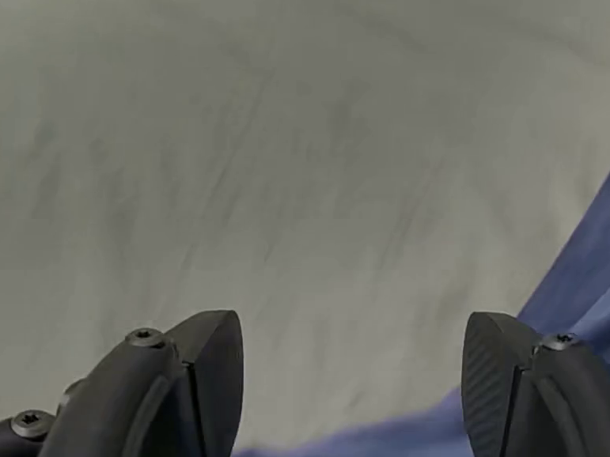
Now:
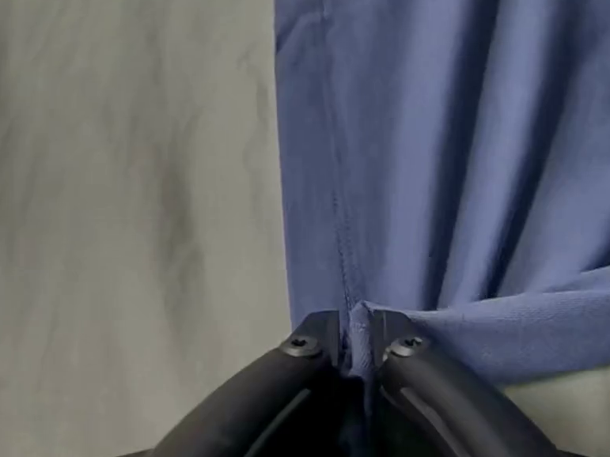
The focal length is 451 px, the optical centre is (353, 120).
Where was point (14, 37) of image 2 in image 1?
[137, 269]
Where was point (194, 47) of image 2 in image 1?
[314, 369]
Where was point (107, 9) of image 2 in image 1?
[235, 287]
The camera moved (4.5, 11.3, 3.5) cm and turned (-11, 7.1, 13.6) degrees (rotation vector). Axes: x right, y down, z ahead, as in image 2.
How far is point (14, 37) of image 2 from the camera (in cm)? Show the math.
Match in image 1: (137, 269)
Lens distortion: too large to triangulate
Depth ≈ 18.9 cm
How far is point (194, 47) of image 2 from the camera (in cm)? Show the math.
Match in image 1: (314, 369)
Lens distortion: too large to triangulate
Depth ≈ 17.5 cm
